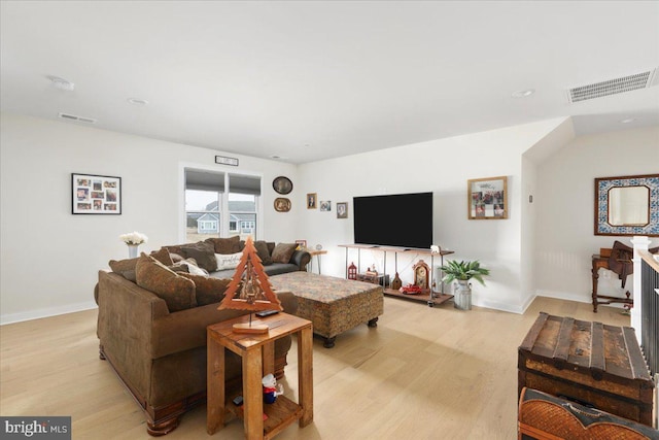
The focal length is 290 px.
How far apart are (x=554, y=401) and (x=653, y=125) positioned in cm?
458

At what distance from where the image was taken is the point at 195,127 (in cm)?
404

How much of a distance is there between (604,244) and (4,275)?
8.14m

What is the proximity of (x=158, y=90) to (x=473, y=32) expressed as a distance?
111 inches

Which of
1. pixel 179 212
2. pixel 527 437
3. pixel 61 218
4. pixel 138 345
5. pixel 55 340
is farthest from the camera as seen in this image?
pixel 179 212

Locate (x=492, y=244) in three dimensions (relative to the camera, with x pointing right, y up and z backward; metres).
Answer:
(2.37, -0.36, -4.20)

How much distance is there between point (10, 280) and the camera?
11.8 ft

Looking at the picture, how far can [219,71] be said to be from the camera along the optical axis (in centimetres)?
252

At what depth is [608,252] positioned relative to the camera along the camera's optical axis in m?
4.15

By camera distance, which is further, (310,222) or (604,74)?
(310,222)

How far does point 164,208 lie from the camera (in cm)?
480

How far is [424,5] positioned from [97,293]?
11.8ft

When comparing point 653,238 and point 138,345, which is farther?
point 653,238

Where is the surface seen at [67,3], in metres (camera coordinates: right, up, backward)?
(-1.55, 1.28, -1.71)

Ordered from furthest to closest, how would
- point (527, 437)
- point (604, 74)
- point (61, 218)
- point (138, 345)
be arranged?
1. point (61, 218)
2. point (604, 74)
3. point (138, 345)
4. point (527, 437)

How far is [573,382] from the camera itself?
153 cm

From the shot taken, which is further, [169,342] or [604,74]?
[604,74]

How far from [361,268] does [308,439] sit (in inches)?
160

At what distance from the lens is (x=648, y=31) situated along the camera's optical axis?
192cm

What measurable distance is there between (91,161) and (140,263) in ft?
10.5

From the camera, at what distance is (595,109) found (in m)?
3.34

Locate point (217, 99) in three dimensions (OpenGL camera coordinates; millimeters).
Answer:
(-1196, 1289, -3100)

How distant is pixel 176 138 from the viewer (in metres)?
4.63
